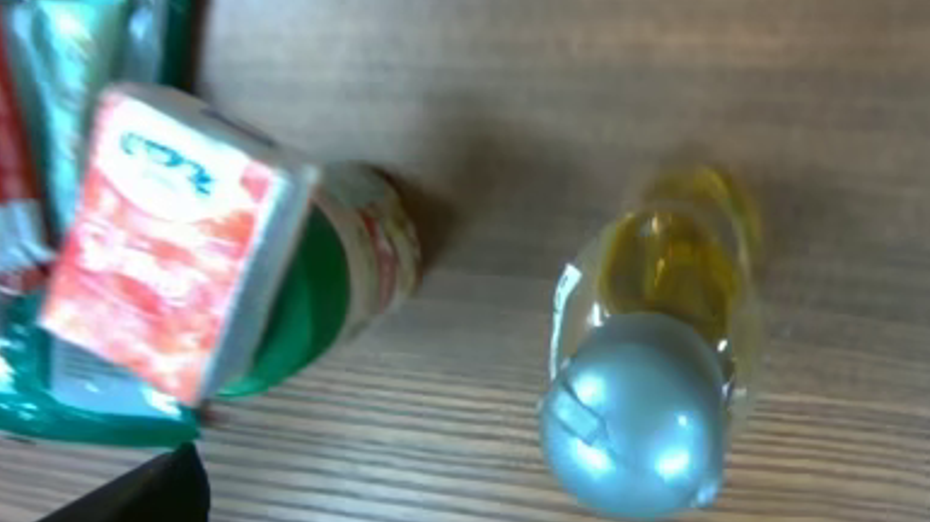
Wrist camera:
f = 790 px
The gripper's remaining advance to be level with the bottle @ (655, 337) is 4 centimetres.
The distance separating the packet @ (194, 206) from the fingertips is 15 centimetres.
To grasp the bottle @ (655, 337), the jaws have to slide right.
